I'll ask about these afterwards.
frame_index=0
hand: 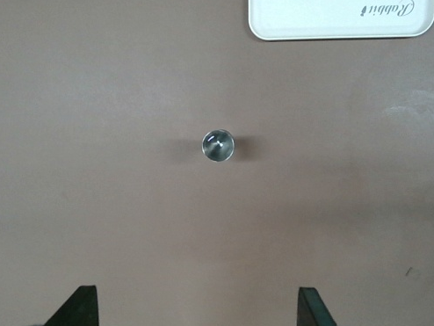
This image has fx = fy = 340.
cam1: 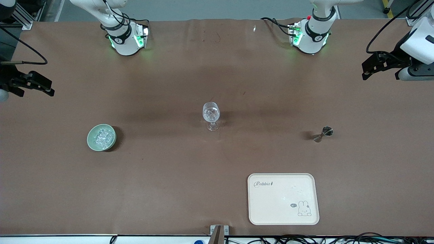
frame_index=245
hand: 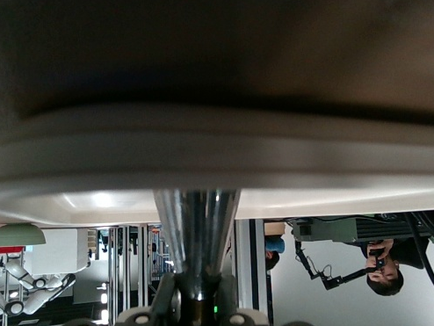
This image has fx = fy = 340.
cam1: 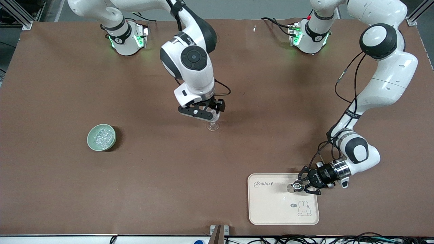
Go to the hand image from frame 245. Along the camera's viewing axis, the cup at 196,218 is 101 mm out.
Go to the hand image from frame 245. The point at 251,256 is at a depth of 499 mm.
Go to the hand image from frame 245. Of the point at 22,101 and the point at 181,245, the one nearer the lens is the point at 22,101.
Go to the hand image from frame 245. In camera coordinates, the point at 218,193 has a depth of 93 mm.
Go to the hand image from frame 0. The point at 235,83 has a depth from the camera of 607 mm.
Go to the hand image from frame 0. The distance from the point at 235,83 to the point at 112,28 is 236 mm.
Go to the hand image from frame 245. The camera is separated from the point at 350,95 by 60 mm.
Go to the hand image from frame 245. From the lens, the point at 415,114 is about 69 mm away.
